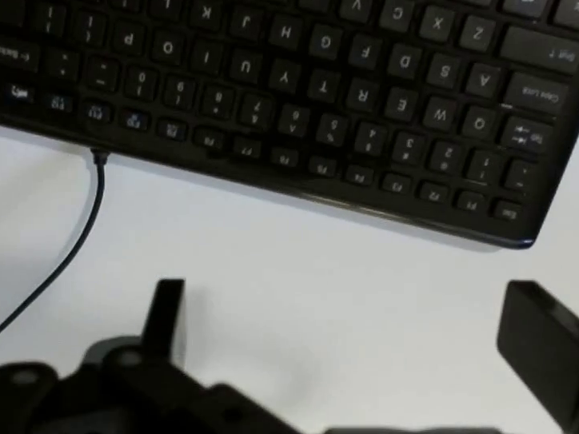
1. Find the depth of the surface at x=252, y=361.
The camera is 349 millimetres from the surface at x=252, y=361.
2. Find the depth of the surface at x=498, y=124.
The camera is 293 millimetres from the surface at x=498, y=124.
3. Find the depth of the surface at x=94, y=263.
The camera is 326 millimetres from the surface at x=94, y=263.
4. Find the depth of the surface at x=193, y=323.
The camera is 340 millimetres from the surface at x=193, y=323.
